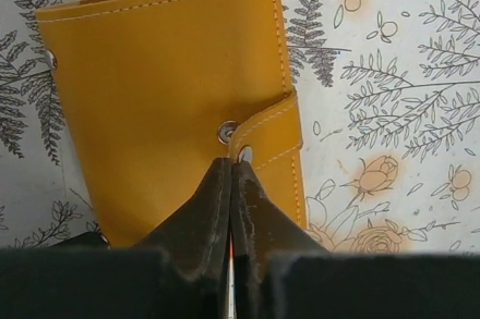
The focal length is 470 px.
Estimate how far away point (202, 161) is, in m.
0.165
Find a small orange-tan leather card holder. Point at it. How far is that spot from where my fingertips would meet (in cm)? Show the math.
Where the fingertips would meet: pixel (232, 171), depth ~ 14.9 cm
Small orange-tan leather card holder: pixel (170, 52), depth ~ 15.0 cm
Ahead = object depth - fingertip depth = 15.0 - 14.9 = 0.1 cm
Right of the fingertips ~ -2.0 cm
Down from the fingertips ~ -3.8 cm
Distance = sqrt(ahead**2 + right**2 + down**2) = sqrt(0.1**2 + (-2.0)**2 + (-3.8)**2) = 4.3 cm
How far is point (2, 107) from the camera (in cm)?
16.4
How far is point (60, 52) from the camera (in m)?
0.150
